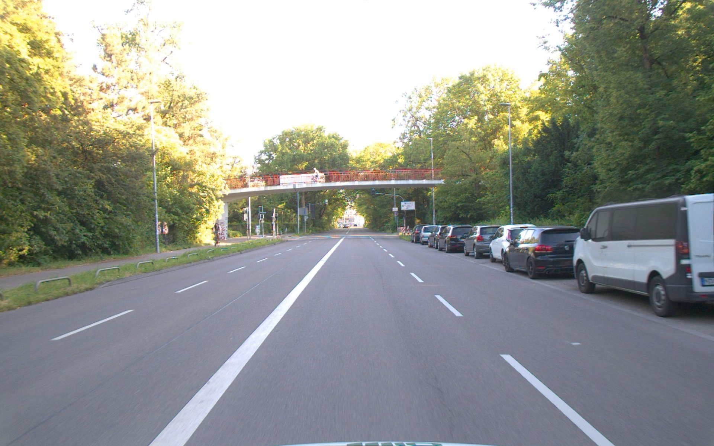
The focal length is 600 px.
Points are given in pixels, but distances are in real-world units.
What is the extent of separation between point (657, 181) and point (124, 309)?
15.7 metres

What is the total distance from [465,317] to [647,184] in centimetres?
1192

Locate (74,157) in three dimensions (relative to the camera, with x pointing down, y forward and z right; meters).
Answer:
(-2.77, 27.95, -13.43)

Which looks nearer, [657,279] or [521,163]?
[657,279]

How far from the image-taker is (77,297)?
48.5 feet

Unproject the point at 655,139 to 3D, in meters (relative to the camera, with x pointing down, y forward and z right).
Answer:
(-2.49, 19.54, 9.53)

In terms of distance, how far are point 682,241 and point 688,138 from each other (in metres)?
11.9

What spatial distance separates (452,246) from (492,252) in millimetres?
8119

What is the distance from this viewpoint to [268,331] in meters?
8.63

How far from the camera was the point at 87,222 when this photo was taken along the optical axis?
2755cm

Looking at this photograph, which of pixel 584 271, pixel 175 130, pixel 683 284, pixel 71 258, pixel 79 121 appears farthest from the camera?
pixel 175 130

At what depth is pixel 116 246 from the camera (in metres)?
31.0

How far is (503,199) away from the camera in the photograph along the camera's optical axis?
43121mm

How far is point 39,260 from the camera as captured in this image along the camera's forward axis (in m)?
23.1

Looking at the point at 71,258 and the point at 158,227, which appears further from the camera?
the point at 158,227

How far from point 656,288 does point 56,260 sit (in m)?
23.6

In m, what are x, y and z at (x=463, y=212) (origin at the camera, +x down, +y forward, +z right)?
(-0.63, 54.07, 9.07)

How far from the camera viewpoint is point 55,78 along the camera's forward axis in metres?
18.9

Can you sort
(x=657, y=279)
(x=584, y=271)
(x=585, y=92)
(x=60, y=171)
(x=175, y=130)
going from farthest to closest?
(x=175, y=130)
(x=585, y=92)
(x=60, y=171)
(x=584, y=271)
(x=657, y=279)

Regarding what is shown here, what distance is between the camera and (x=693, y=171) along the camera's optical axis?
17.7 meters

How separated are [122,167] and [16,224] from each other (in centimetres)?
747

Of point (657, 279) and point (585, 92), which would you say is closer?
point (657, 279)

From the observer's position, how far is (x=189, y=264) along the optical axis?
2605 cm
